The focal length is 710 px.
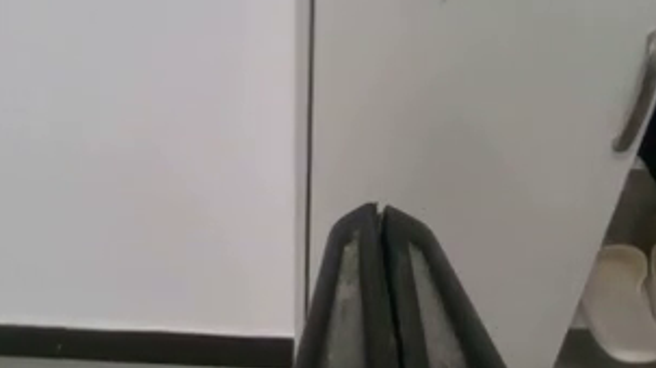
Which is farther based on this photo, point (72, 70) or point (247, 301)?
point (247, 301)

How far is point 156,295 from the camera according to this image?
869 mm

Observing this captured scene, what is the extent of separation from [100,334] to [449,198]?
0.597 m

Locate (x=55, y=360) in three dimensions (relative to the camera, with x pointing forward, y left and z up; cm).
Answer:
(92.7, 36.5, -23.4)

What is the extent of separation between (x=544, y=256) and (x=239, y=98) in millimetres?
342

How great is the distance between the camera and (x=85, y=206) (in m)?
0.792

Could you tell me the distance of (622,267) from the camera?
0.672 m

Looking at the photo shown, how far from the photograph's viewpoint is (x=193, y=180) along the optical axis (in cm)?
76.9

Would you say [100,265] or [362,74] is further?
[100,265]

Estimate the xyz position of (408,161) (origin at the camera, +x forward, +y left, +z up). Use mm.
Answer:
(456, -49, 14)

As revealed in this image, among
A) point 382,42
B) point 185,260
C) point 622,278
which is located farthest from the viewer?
point 185,260

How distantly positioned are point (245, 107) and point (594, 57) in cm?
37.9

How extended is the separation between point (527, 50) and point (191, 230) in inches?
19.47

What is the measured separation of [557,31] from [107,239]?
1.905 ft

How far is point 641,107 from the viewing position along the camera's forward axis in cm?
43.1

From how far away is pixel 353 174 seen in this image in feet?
1.506

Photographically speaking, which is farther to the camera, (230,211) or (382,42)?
(230,211)

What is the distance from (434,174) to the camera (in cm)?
46.2

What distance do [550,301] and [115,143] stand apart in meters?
0.459

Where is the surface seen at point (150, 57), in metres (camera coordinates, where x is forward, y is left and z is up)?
(0.688, 0.169, 0.118)

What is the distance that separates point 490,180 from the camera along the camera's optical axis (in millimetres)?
468

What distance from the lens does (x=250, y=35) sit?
0.675 metres

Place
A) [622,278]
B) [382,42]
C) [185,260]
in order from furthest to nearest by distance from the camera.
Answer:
[185,260]
[622,278]
[382,42]
